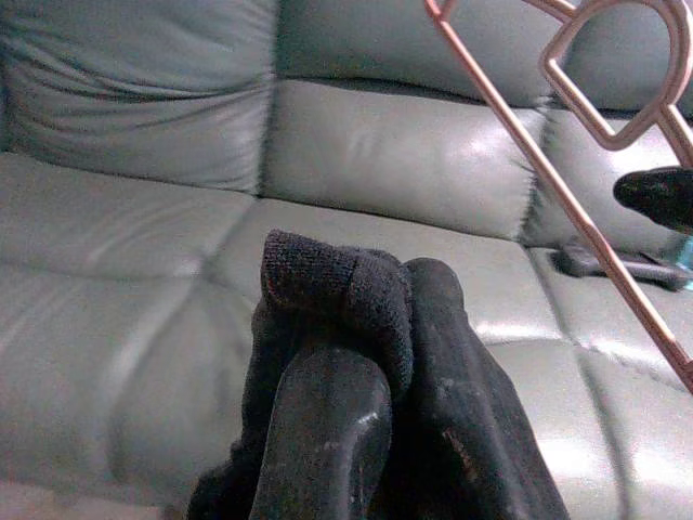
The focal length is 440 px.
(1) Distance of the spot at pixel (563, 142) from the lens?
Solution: 0.812 m
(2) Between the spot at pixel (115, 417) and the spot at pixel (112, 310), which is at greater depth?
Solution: the spot at pixel (112, 310)
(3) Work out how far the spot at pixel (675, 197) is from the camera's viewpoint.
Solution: 0.204 m
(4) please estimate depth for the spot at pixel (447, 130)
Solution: 0.813 m
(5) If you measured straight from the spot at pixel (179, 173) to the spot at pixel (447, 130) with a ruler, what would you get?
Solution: 0.516 m
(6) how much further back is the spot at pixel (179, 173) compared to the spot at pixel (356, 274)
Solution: 0.772 m
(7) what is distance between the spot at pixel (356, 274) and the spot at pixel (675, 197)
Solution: 0.207 m
